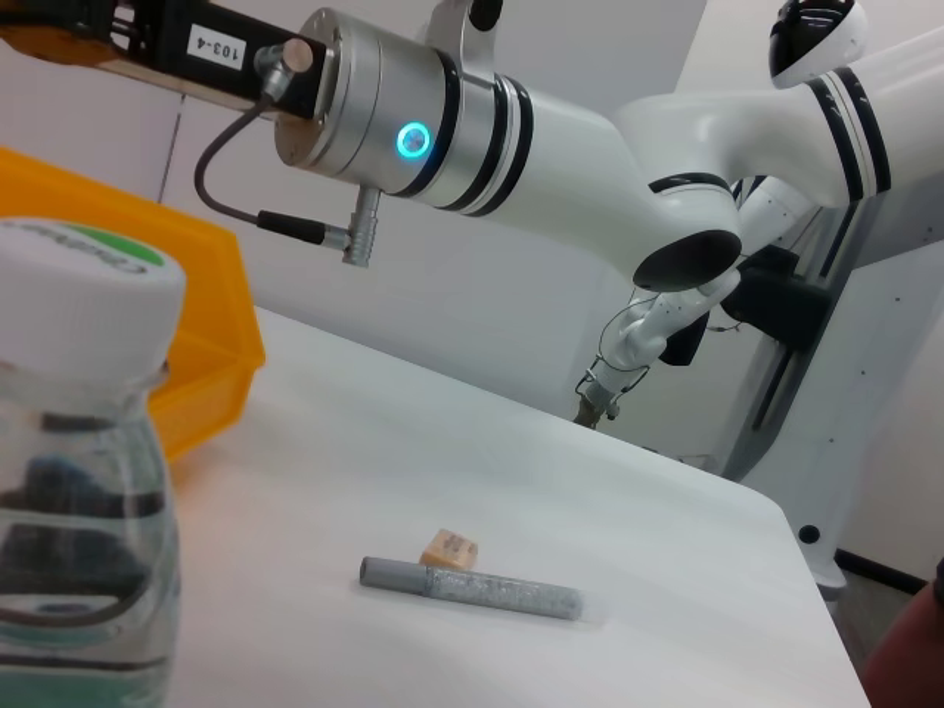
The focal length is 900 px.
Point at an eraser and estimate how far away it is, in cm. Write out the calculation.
Location: (450, 550)
Edges: (427, 546), (477, 553)
Span in the image = sqrt((477 - 427)^2 + (553 - 546)^2) = 50 px
Actual span ≈ 2.7 cm
Distance from the camera = focal length * actual span / span in the image = 900 * 2.7 / 50 = 48.6 cm
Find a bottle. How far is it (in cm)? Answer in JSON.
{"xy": [73, 487], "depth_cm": 16.6}
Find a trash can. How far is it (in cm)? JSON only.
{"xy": [219, 317], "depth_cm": 47.9}
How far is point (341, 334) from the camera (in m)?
0.824
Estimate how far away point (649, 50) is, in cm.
73.6
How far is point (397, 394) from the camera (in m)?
0.694
